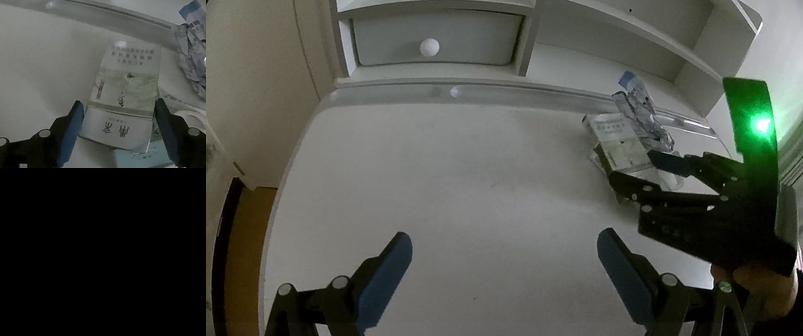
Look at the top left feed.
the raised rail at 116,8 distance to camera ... 21.9 centimeters.
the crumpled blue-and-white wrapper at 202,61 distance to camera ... 13.1 centimeters.
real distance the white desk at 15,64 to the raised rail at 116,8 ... 16.9 centimeters.
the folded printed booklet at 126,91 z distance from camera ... 12.7 centimeters.
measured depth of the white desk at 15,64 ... 17.7 centimeters.
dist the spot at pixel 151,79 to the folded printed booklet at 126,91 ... 2.4 centimeters.
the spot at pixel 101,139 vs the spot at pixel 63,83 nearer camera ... The spot at pixel 101,139.
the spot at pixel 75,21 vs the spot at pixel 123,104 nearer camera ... The spot at pixel 123,104.
